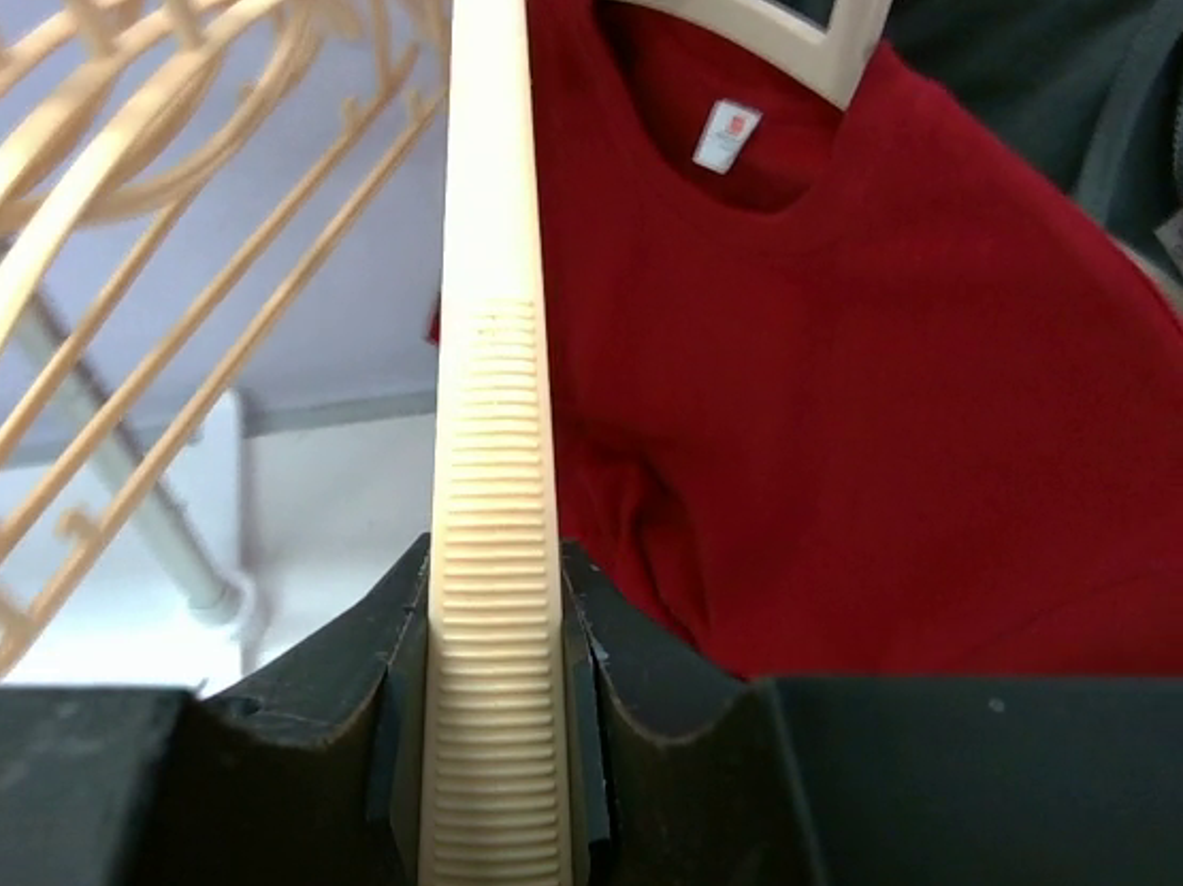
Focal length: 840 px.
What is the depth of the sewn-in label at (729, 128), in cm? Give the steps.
Physical size ≈ 2.6 cm
Edge pixels: (712, 168), (739, 106)
Apparent size = √((739 - 712)² + (168 - 106)²) = 68 px
Distance from the camera = focal length · physical size / apparent size = 840 · 2.6 / 68 = 32.1 cm
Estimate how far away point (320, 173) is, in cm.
39.2
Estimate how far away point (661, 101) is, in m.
0.36
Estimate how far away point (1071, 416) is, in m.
0.24
